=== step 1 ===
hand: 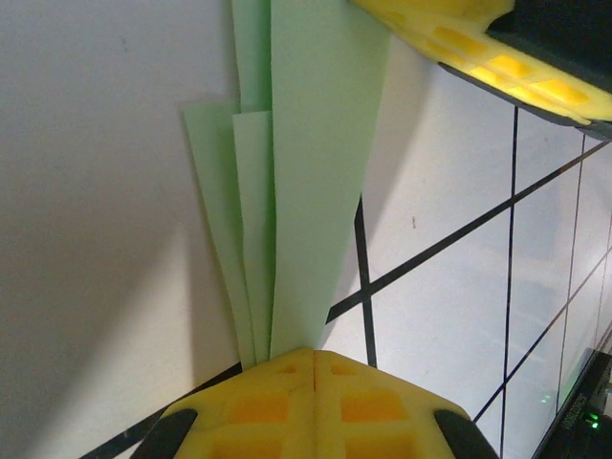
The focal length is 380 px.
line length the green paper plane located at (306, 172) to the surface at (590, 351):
38.3 cm
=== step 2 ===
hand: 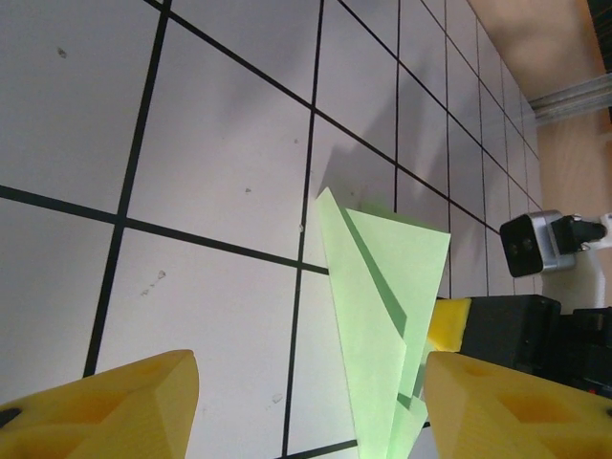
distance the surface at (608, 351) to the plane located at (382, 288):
12.4 cm
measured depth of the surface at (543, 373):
21.4 cm
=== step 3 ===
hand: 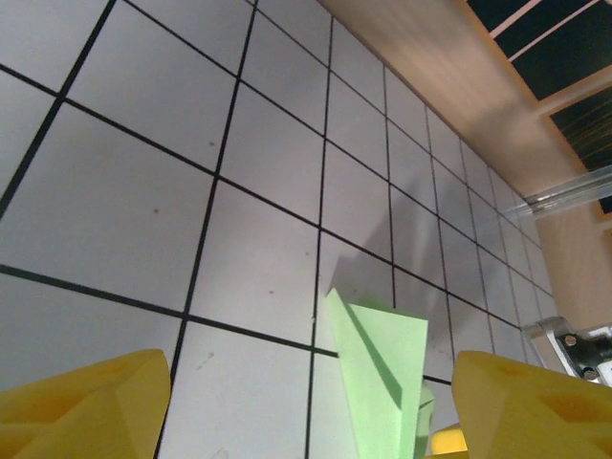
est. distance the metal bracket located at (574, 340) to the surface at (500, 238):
43.4 cm
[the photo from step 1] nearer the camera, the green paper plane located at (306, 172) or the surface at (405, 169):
the green paper plane located at (306, 172)
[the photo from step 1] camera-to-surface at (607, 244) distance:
31.4 cm
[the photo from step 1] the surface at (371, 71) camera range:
9.3 cm
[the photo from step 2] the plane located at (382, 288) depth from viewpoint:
20.5 cm
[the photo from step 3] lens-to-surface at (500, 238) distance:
60.8 cm
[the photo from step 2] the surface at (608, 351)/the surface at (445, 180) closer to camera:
the surface at (608, 351)
